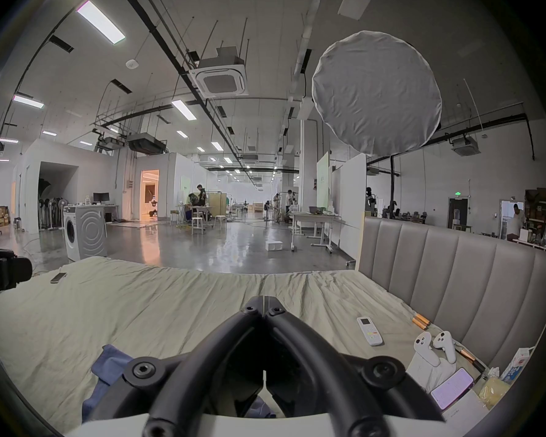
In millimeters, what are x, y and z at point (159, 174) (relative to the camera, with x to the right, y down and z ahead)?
(-4825, -1920, 6248)

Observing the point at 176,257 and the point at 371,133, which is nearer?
the point at 371,133

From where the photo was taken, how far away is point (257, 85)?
190.80 inches

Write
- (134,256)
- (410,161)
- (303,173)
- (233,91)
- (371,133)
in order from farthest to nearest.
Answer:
(410,161), (303,173), (233,91), (134,256), (371,133)

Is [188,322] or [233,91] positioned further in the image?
[233,91]

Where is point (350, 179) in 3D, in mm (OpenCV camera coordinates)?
(1435, -731, 3005)

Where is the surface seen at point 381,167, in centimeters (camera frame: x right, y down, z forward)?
(624.6, -295.9, 856.8)

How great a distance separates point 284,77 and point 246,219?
5433 mm

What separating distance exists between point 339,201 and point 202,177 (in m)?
6.115

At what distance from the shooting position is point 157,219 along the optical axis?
20.781ft

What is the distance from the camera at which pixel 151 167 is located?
20.260 feet

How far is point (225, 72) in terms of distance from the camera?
7.698ft

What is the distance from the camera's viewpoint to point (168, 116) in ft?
18.525

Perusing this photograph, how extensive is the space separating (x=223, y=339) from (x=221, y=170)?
801.1 centimetres

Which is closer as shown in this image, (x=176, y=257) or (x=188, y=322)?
(x=188, y=322)

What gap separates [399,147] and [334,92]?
1.798 feet

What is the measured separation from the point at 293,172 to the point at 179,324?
745.0 centimetres

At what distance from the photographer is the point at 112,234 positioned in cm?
356.9

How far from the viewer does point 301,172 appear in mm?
6086

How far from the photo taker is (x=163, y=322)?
0.442 m

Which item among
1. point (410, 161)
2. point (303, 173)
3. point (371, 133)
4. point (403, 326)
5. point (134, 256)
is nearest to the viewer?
point (403, 326)

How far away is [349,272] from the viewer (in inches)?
38.93

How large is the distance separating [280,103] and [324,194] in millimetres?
4378
